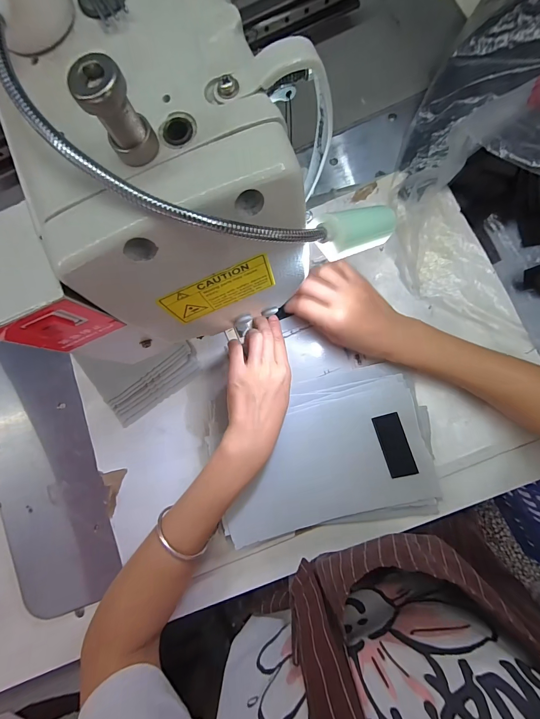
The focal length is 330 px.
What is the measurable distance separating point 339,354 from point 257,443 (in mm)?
139

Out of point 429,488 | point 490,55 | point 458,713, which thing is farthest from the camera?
point 490,55

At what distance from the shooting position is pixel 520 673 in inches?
7.35

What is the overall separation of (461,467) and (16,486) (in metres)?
0.51

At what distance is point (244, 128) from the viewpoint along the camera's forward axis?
0.420ft

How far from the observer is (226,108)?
5.11 inches

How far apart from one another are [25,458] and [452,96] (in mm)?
635

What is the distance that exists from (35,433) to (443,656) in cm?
44.9

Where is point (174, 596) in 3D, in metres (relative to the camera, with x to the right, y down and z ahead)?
(-0.089, 0.221, 0.305)

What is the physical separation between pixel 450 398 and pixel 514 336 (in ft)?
0.30

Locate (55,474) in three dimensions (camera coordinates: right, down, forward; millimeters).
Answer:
(-253, 136, 384)

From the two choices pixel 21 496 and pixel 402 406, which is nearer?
pixel 402 406

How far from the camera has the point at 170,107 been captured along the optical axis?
131mm

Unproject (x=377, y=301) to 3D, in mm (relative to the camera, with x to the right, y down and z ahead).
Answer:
(107, -57, 323)

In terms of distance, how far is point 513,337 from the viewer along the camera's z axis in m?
0.35

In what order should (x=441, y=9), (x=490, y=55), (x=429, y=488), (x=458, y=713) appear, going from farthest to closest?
(x=441, y=9) > (x=490, y=55) > (x=429, y=488) > (x=458, y=713)

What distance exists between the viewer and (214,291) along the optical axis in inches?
7.12

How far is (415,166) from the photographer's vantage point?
0.37 meters

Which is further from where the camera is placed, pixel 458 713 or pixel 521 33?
pixel 521 33

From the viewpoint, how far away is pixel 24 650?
395 millimetres

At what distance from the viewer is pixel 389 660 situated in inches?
8.46

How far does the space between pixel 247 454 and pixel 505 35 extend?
19.88 inches
